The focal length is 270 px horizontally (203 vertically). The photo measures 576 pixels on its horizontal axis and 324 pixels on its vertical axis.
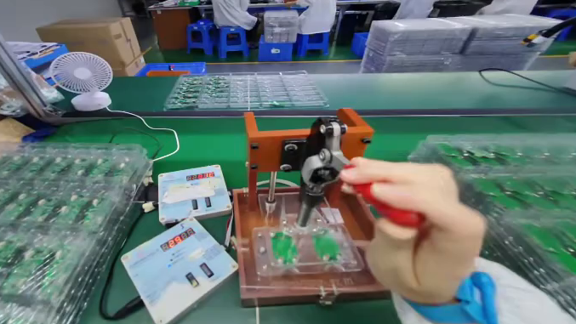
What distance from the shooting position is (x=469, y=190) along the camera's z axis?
504 mm

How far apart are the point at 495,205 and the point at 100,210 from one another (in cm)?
58.9

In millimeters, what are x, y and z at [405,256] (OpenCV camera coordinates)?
(62, 66, 183)

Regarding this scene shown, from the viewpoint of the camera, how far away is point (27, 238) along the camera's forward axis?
1.149ft

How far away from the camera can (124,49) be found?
1669mm

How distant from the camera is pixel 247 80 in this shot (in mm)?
940

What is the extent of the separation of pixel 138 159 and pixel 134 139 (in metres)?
0.42

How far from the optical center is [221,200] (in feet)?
1.53

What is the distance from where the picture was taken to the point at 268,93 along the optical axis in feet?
2.81

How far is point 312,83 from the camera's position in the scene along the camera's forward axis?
0.93 m

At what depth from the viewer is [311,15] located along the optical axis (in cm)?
286.9

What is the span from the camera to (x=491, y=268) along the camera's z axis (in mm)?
263

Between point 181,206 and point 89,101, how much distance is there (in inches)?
24.25

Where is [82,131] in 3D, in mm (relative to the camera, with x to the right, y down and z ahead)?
(-643, -115, 732)

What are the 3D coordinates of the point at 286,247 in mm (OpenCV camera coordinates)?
(-7, 141, 390)

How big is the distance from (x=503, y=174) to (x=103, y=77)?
946 millimetres
